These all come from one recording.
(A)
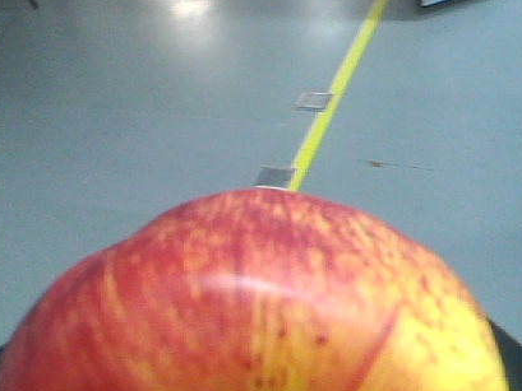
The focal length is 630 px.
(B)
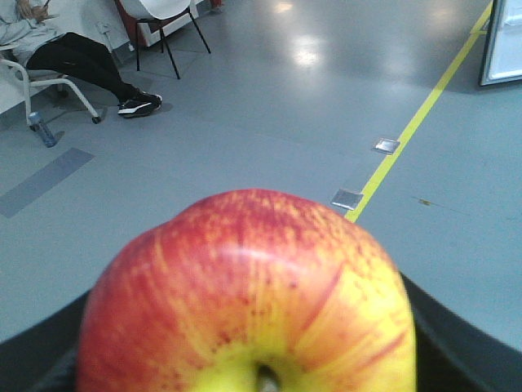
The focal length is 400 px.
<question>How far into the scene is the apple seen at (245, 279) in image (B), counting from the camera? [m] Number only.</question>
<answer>0.08</answer>
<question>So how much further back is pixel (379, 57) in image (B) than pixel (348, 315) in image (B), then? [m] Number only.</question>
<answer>2.77</answer>
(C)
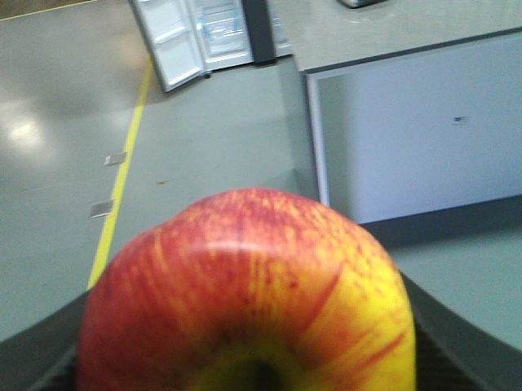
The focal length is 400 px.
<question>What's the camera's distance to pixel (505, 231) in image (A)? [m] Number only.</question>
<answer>1.71</answer>
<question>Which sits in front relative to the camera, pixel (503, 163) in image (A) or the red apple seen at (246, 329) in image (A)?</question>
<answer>red apple seen at (246, 329) in image (A)</answer>
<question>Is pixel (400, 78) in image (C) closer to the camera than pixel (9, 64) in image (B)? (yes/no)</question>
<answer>yes</answer>
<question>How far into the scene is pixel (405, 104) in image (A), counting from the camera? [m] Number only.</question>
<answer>2.22</answer>
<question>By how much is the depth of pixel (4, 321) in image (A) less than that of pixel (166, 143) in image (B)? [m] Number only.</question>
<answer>0.67</answer>
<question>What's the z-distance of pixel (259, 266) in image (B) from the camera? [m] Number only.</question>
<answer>0.08</answer>
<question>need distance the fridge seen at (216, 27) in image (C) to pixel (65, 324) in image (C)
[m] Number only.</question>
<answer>3.22</answer>
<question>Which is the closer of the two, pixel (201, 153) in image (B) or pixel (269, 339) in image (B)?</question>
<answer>pixel (269, 339) in image (B)</answer>
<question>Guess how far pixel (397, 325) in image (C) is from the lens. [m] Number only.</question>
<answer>0.08</answer>
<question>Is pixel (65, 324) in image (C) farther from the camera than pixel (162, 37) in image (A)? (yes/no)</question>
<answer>no</answer>
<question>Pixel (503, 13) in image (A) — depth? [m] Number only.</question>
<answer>2.56</answer>
